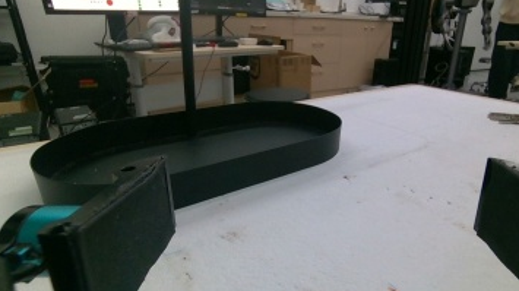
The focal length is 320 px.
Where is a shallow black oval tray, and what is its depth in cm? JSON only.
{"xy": [231, 146], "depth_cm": 36.5}
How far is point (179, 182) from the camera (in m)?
0.236
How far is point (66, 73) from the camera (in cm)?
218.6
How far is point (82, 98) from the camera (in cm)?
226.3
